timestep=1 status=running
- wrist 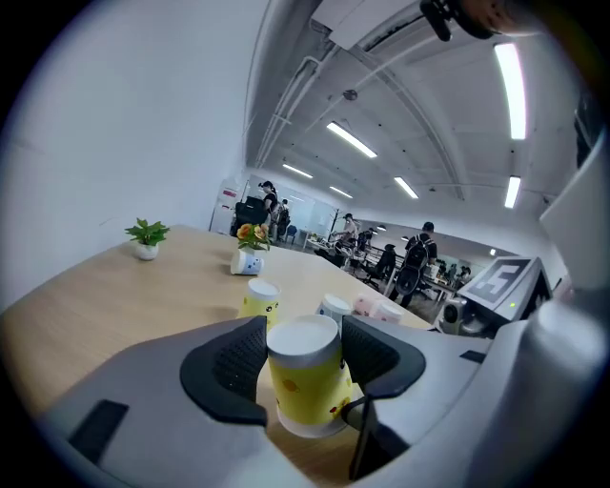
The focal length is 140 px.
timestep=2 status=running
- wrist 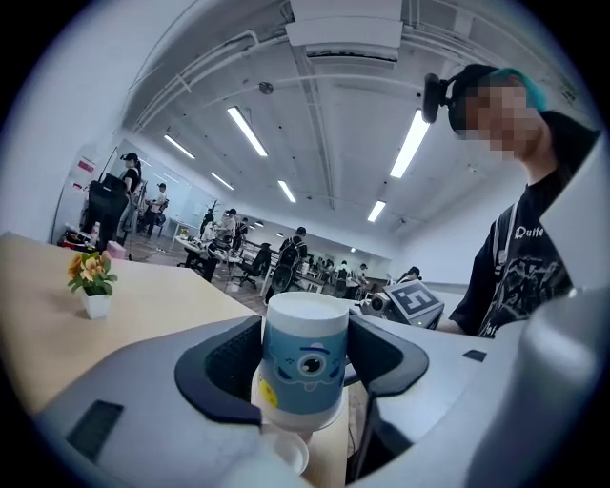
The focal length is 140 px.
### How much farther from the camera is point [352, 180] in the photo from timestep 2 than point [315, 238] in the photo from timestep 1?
3.9 feet.

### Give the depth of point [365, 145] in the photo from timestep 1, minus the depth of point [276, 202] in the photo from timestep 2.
-10.0 feet.

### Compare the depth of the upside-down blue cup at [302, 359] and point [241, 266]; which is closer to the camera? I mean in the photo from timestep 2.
The upside-down blue cup at [302, 359].

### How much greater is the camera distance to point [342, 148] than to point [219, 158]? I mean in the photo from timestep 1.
Roughly 7.8 feet.

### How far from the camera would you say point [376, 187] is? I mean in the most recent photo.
Roughly 11.1 feet.

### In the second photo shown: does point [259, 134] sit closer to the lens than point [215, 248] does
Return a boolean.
False

